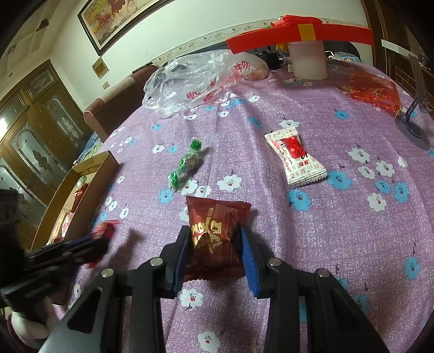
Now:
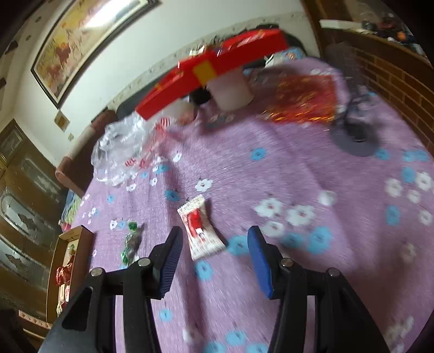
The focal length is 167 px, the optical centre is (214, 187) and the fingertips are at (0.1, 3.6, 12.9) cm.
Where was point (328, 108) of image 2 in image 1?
[395, 103]
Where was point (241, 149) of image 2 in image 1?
[325, 107]
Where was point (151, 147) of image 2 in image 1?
[223, 85]
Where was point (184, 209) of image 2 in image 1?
[273, 136]
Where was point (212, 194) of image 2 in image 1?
[302, 132]
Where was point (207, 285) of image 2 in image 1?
[303, 215]
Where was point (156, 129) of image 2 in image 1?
[236, 68]
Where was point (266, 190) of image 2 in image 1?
[354, 142]
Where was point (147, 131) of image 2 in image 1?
[226, 67]
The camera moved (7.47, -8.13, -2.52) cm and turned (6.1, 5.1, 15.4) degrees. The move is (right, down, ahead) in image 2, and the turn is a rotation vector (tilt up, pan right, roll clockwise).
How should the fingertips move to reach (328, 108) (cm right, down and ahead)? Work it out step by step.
In image 1: (395, 103)
Lens distortion: too large to triangulate
Depth by eye ≈ 18.3 cm
Right of the camera ≈ 16.9 cm
Down from the camera ≈ -11.7 cm
From the fingertips = (right, down, depth) - fingertips = (16.9, -11.7, 18.3) - (0.1, 3.6, 12.9) = (16.8, -15.3, 5.4) cm
If I closed now, would that point be between the fingertips? no
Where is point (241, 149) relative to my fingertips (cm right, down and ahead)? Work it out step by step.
In image 1: (325, 107)
Lens distortion: too large to triangulate
Depth by eye ≈ 24.1 cm
Right of the camera ≈ 4.0 cm
Down from the camera ≈ -5.6 cm
From the fingertips = (right, down, depth) - fingertips = (4.0, -5.6, 24.1) - (0.1, 3.6, 12.9) = (3.9, -9.2, 11.2) cm
If I closed now, would that point be between the fingertips? no
